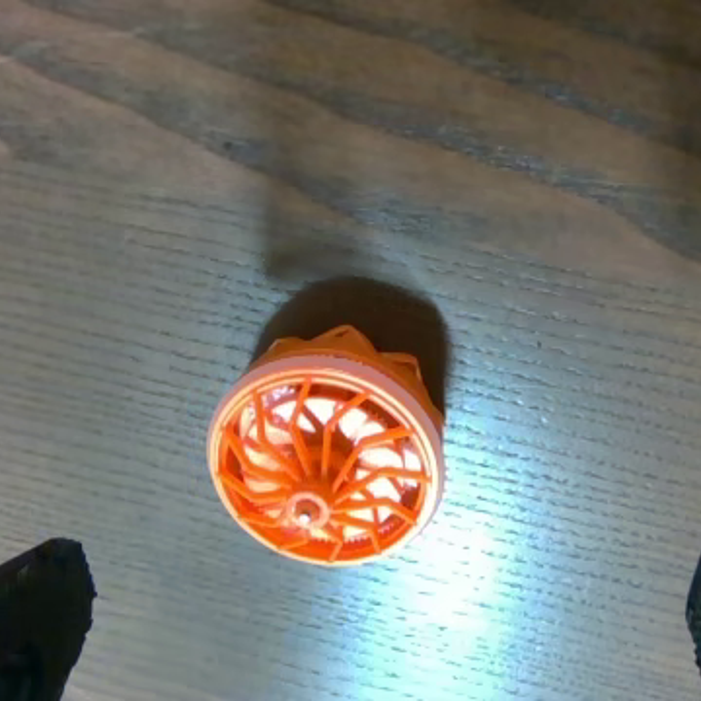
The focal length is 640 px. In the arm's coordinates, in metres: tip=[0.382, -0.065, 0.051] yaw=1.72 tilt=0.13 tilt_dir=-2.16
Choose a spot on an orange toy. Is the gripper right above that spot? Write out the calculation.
Orange toy: at (328, 419)
Spot straight below the gripper: (391, 456)
Offset right in the image ≈ -0.013 m
Offset up in the image ≈ 0.006 m
Image right, in the arm's axes = (cos(yaw), sin(yaw)) = (cos(1.72), sin(1.72)) = (-0.149, 0.989)
Image up, in the arm's axes = (-sin(yaw), cos(yaw)) = (-0.989, -0.149)
Move = offset right × image right + offset up × image up = -0.013 × (-0.149, 0.989) + 0.006 × (-0.989, -0.149) = (-0.004, -0.014) m
Target = tip + move = (0.382, -0.065) + (-0.004, -0.014) = (0.378, -0.079) m
Length of the move = √((-0.004)² + (-0.014)²) = 0.015 m
Lined up (within 0.02 m)? 0.015 < 0.02, so yes
